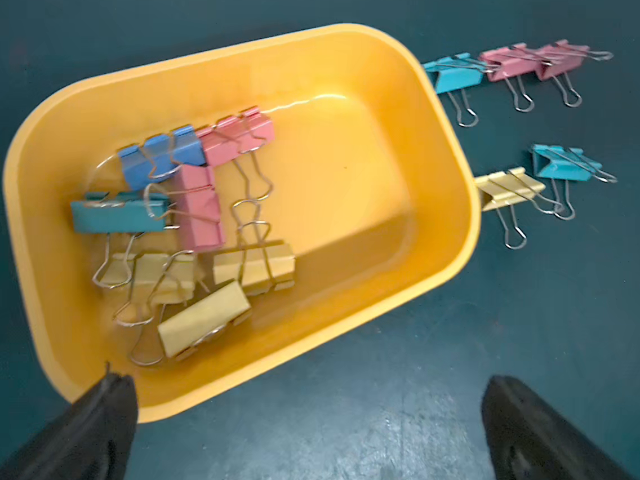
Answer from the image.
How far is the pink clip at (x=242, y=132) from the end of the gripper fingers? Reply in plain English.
Straight-line range from the fingertips to the pink clip at (x=242, y=132): 19 cm.
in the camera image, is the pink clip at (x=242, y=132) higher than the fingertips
Yes.
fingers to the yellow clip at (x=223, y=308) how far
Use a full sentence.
The separation between the fingertips and the yellow clip at (x=223, y=308) measures 13 cm.
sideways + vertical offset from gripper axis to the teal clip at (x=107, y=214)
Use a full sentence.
The sideways and vertical offset from the gripper's axis to the teal clip at (x=107, y=214) is 12 cm to the left and 3 cm down.
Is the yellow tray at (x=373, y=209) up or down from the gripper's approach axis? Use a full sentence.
For pointing at the yellow tray at (x=373, y=209), the required vertical shift in the gripper's own frame is down.
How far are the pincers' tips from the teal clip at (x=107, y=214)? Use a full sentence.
From the end effector fingertips to the teal clip at (x=107, y=214) it is 18 cm.
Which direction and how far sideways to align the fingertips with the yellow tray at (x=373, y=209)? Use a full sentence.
The side-to-side move that centers the gripper on the yellow tray at (x=373, y=209) is 5 cm to the right.
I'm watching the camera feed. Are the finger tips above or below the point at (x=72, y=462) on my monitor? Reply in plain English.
The finger tips appear above the point at (x=72, y=462) in the picture.
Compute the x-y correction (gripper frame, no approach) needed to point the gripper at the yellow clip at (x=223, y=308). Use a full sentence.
The alignment correction needed for the yellow clip at (x=223, y=308) in the gripper's frame is 5 cm to the left and 7 cm down.
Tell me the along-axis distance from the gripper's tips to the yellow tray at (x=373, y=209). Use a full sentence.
The along-axis distance from the fingertips to the yellow tray at (x=373, y=209) works out to 18 cm.
